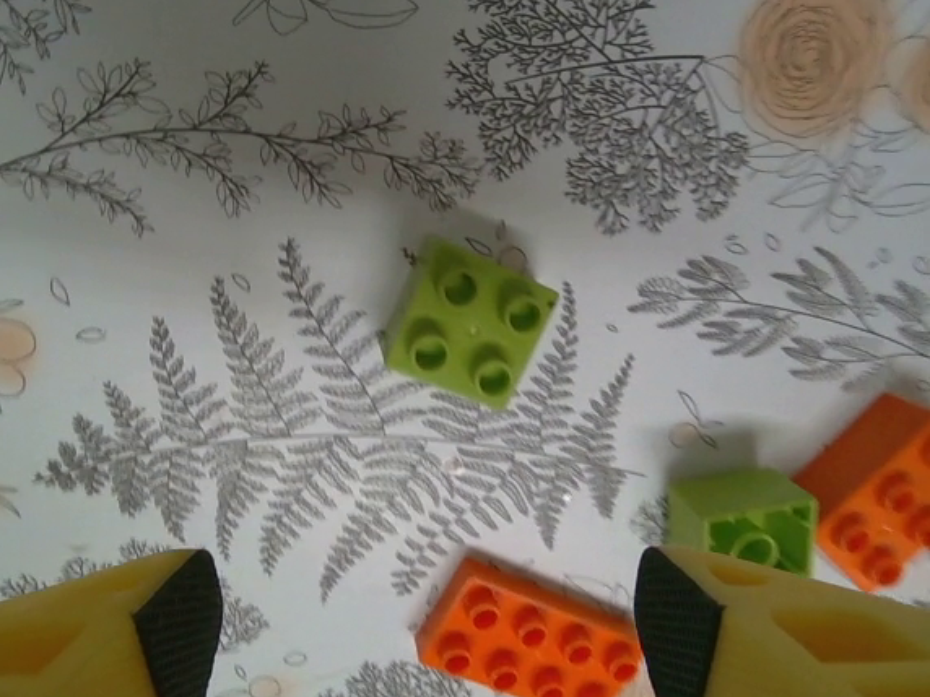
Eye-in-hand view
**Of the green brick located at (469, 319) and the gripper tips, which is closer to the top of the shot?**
the green brick located at (469, 319)

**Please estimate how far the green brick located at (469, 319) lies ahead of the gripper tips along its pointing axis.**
approx. 6.3 centimetres

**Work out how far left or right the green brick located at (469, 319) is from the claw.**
right 1.0 centimetres

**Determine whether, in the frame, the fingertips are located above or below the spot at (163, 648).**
above

